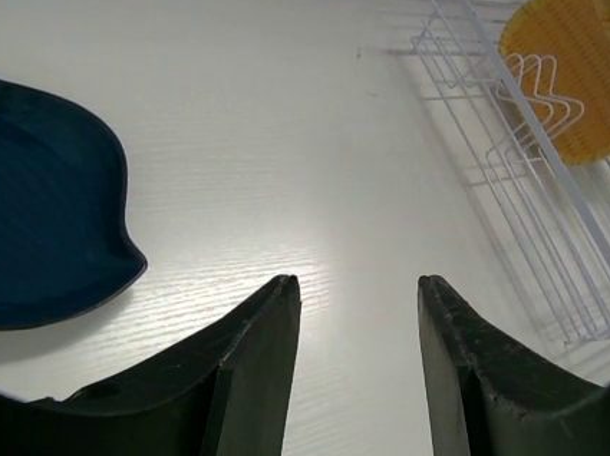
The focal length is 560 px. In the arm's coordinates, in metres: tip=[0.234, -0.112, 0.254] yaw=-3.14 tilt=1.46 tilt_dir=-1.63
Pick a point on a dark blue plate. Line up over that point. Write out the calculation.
Dark blue plate: at (25, 244)
Spot straight below the gripper: (172, 444)
Offset right in the picture ≈ -0.109 m
Offset up in the picture ≈ 0.100 m
Picture right, in the arm's axes = (cos(yaw), sin(yaw)) = (cos(-3.14), sin(-3.14)) = (-1.000, -0.002)
Picture up, in the arm's axes = (-sin(yaw), cos(yaw)) = (0.002, -1.000)
Move = offset right × picture right + offset up × picture up = -0.109 × (-1.000, -0.002) + 0.100 × (0.002, -1.000) = (0.109, -0.100) m
Goal = tip + move = (0.234, -0.112) + (0.109, -0.100) = (0.343, -0.212) m
Distance to move = √(0.109² + (-0.100)²) = 0.148 m
Lined up before the move (within 0.02 m)? 0.148 ≥ 0.02, so no
